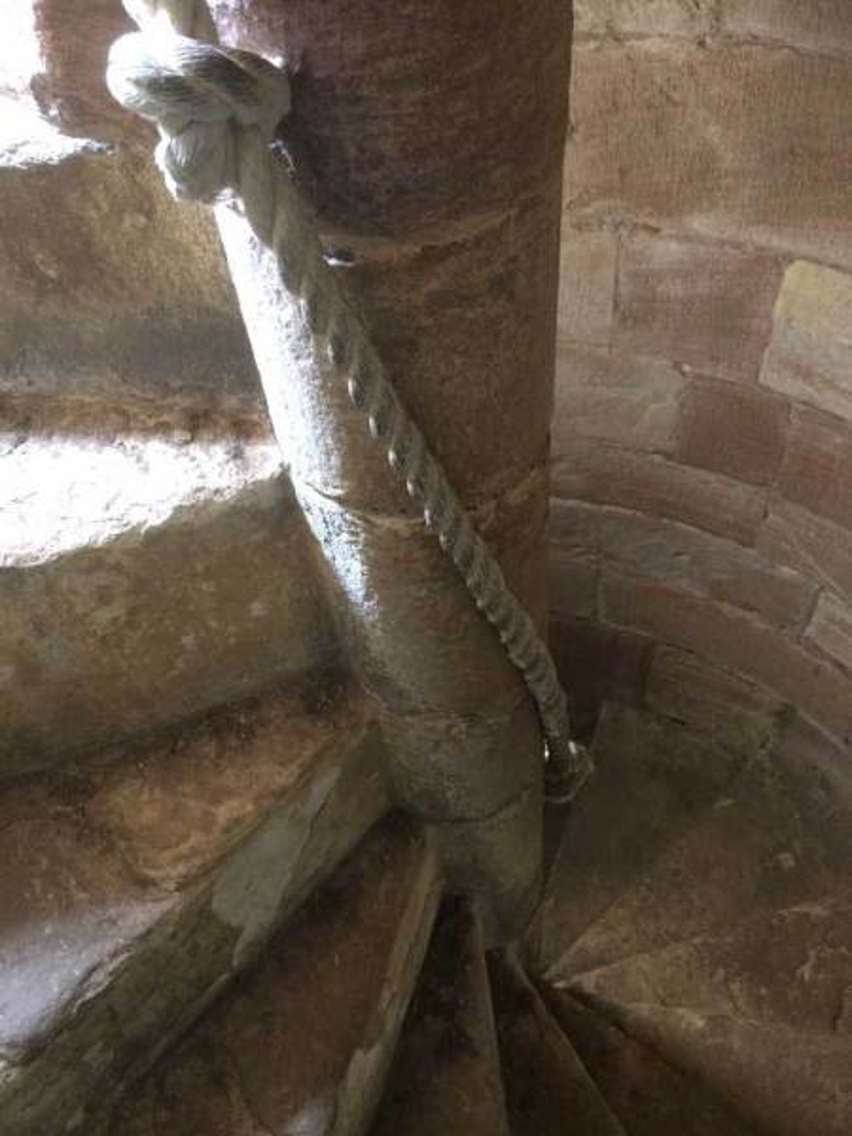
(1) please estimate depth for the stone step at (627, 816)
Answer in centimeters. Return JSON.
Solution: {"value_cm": 306.9}
